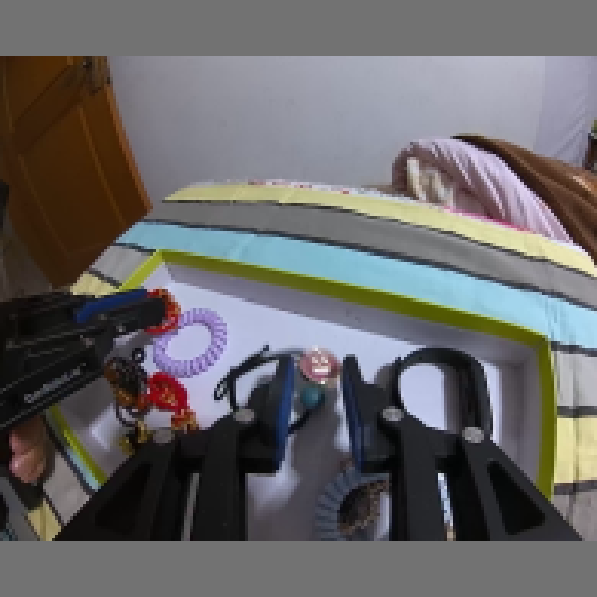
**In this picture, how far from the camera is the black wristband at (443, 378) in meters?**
Approximately 0.127 meters.

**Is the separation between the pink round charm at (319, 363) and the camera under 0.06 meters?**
no

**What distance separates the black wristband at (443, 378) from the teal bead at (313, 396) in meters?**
About 0.073 meters, straight-line.

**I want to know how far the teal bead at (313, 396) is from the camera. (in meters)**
It's roughly 0.123 meters from the lens.

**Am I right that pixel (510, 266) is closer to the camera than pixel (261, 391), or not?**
no

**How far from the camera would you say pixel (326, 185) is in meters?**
Estimated at 0.295 meters.

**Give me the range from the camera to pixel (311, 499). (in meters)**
Maybe 0.098 meters.

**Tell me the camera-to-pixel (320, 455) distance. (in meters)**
Close to 0.113 meters.

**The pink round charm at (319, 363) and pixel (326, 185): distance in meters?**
They're about 0.237 meters apart.

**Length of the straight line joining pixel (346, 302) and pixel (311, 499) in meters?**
Approximately 0.107 meters.

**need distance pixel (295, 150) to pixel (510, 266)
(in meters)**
Estimated: 1.071 meters.

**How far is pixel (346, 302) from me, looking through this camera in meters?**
Around 0.150 meters.

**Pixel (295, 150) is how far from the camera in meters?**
Pixel (295, 150) sits about 1.031 meters away.

